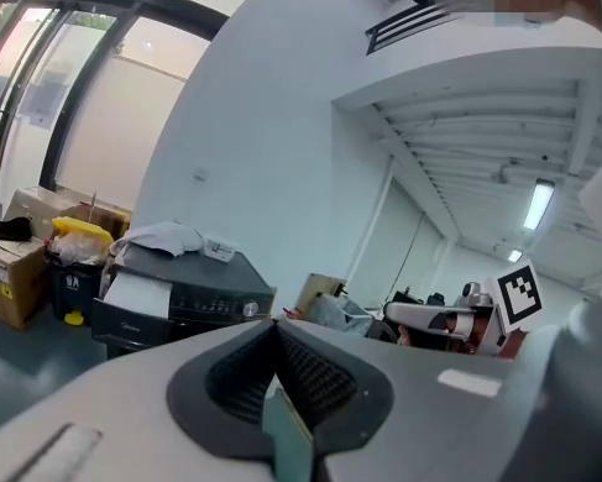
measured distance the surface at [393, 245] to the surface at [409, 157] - 1.5 meters
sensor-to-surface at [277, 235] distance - 1.6 meters
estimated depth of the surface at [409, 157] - 2.3 meters
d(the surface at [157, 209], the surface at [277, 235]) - 1.0 meters
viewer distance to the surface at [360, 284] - 2.9 meters
